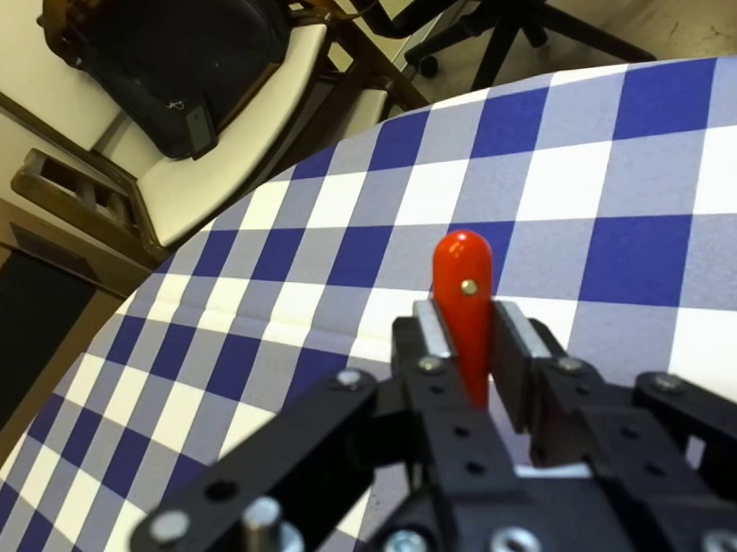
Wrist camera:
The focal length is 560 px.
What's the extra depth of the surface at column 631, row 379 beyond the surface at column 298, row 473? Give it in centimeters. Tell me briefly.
Depth-wise, the surface at column 631, row 379 exceeds the surface at column 298, row 473 by 13.0cm.
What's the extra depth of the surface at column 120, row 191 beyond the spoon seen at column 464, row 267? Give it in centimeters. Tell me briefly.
Depth-wise, the surface at column 120, row 191 exceeds the spoon seen at column 464, row 267 by 87.4cm.
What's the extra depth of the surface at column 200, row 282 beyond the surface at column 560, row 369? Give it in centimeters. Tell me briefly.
Depth-wise, the surface at column 200, row 282 exceeds the surface at column 560, row 369 by 33.4cm.
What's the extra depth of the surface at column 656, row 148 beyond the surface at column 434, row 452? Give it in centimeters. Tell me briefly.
Depth-wise, the surface at column 656, row 148 exceeds the surface at column 434, row 452 by 17.5cm.
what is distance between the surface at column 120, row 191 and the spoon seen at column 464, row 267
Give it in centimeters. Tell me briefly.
Straight-line distance, the surface at column 120, row 191 to the spoon seen at column 464, row 267: 101.4cm.
